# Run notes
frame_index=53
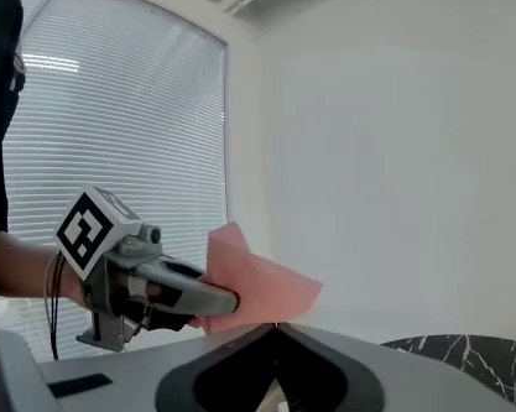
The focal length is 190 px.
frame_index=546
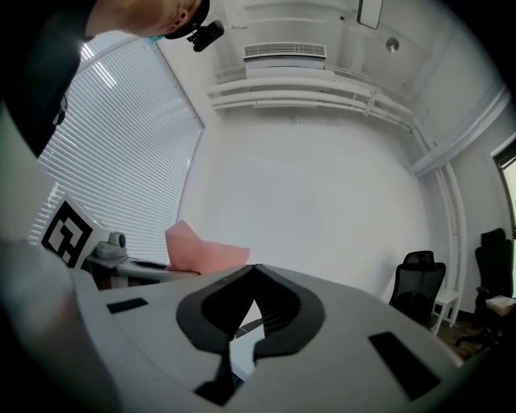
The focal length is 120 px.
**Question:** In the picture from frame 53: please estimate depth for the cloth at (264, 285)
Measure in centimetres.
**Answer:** The cloth at (264, 285) sits about 18.3 centimetres away.

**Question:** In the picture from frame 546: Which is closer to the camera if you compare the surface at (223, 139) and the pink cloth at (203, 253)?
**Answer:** Pretty sure it's the pink cloth at (203, 253).

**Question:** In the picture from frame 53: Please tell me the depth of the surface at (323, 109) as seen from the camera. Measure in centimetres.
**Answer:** Approximately 95.3 centimetres.

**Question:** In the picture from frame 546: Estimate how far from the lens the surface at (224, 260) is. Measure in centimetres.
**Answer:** Depth: 16.7 centimetres.

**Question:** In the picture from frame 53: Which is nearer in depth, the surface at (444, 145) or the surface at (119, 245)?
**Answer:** The surface at (119, 245) is nearer the lens.

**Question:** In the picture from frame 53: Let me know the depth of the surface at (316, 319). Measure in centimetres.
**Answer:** I'd say 91.0 centimetres.

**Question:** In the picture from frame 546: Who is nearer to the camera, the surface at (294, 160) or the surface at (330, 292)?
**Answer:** The closer one is the surface at (330, 292).

